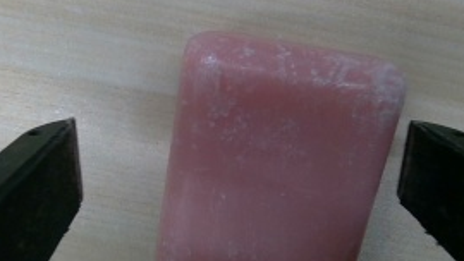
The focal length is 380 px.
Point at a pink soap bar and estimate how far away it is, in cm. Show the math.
Location: (289, 107)
Edges: (169, 168), (373, 197)
Size in pixels = √((373 - 169)² + (197 - 168)²) = 206 px
Real size ≈ 5.1 cm
Depth = focal length × real size / size in pixels = 380 × 5.1 / 206 = 9.4 cm
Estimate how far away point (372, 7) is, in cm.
10.5
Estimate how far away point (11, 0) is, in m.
0.118
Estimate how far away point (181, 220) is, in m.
0.098
